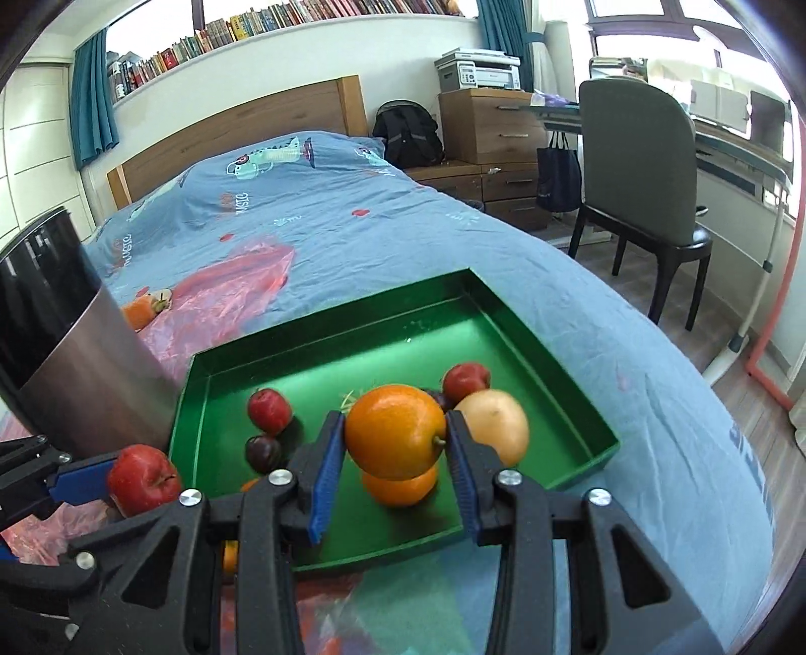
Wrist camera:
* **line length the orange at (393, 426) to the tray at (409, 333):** 190 millimetres.
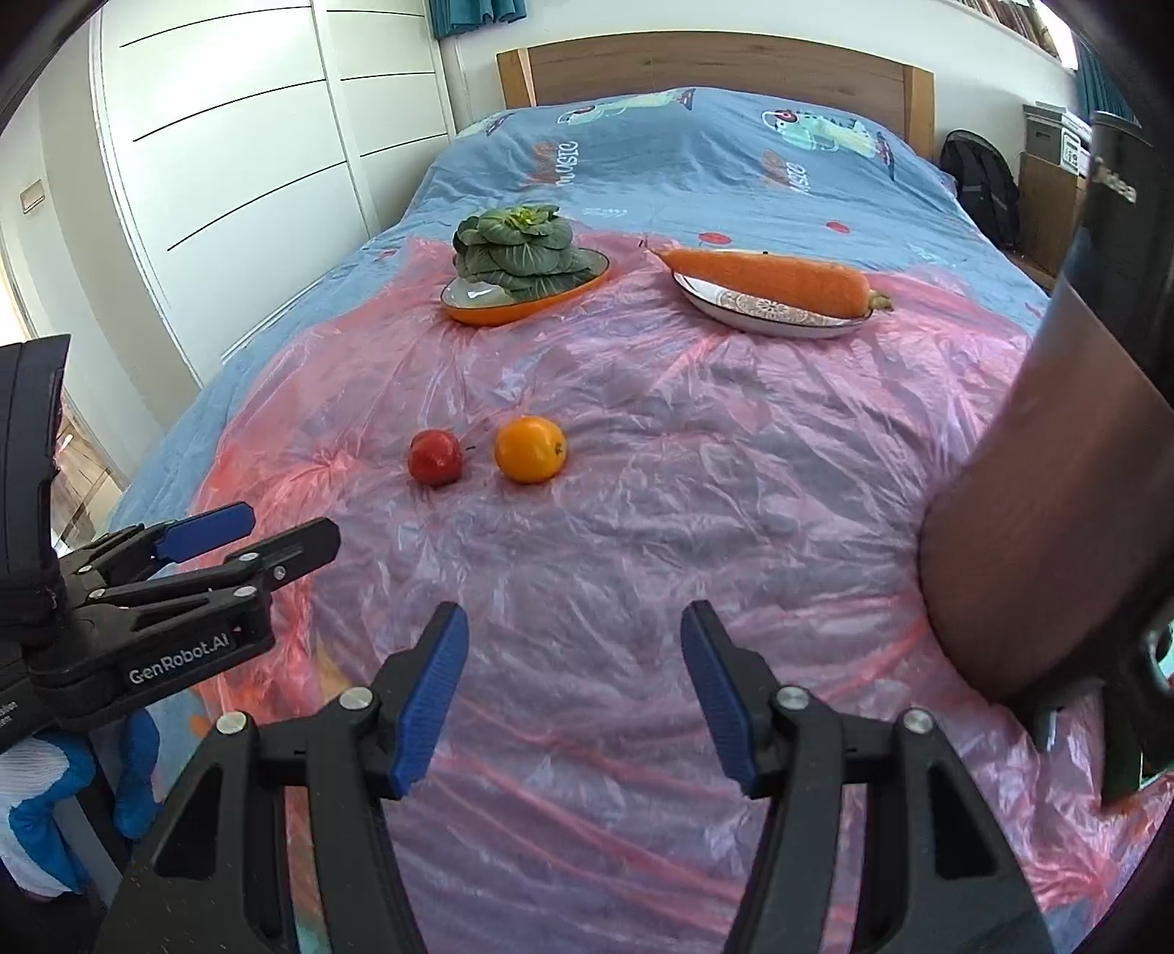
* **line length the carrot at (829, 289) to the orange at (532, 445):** 282 millimetres.
